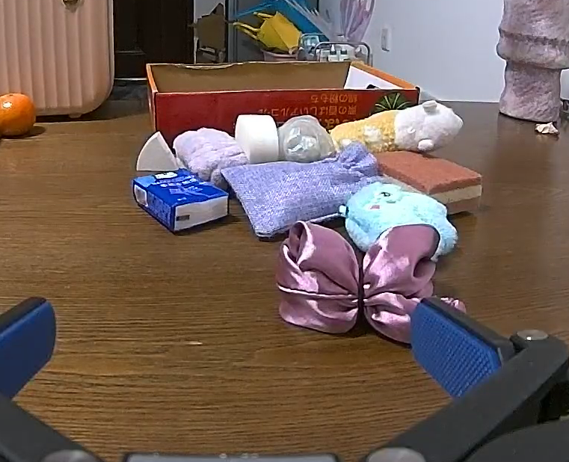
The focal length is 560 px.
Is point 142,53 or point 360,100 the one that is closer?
point 360,100

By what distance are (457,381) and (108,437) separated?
18.3 cm

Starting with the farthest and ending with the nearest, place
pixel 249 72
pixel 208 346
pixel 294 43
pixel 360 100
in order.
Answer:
pixel 294 43 → pixel 249 72 → pixel 360 100 → pixel 208 346

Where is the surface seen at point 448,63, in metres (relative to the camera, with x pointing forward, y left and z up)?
(1.634, -0.519, 0.505)

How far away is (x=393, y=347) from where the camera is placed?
32.1 centimetres

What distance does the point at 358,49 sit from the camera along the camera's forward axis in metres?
2.34

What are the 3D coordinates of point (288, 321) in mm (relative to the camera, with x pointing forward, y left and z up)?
(340, -3, -55)

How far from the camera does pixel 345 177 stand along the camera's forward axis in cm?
48.3

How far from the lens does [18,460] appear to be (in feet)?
0.20

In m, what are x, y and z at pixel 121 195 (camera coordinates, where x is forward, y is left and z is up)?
(0.509, 0.152, 0.032)

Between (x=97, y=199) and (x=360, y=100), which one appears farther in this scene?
(x=360, y=100)

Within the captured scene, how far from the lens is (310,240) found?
320 millimetres

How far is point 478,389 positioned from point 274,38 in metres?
2.97

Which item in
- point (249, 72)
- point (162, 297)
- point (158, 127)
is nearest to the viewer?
point (162, 297)

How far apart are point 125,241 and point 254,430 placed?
0.22 meters

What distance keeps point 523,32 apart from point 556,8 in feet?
0.23

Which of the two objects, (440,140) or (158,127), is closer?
(440,140)

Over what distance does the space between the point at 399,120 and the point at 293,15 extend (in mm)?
2424

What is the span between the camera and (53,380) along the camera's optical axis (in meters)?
0.28

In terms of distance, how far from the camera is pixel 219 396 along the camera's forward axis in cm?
27.8

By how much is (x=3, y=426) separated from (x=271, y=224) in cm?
37.3

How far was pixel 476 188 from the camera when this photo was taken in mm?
494

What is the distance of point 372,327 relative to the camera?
0.34 meters
